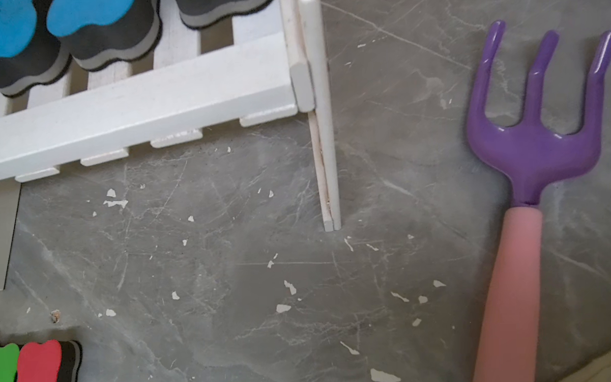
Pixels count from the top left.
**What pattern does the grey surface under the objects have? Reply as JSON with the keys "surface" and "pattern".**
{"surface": "grey surface", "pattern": "marble-like with pale veins"}

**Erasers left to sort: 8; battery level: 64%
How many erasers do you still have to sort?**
8 erasers

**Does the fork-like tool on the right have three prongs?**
Yes, it has three prongs.

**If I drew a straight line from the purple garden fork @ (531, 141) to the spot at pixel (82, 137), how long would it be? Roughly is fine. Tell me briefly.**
Estimated: 0.25 metres.

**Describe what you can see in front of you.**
A white slatted rack holding blue and black foam-like items stands at the upper left of a grey surface scattered with white flakes. A hand fork with a purple head and a pink handle lies on the right. Part of a green item and a red item with dark backing shows in the lower left corner.

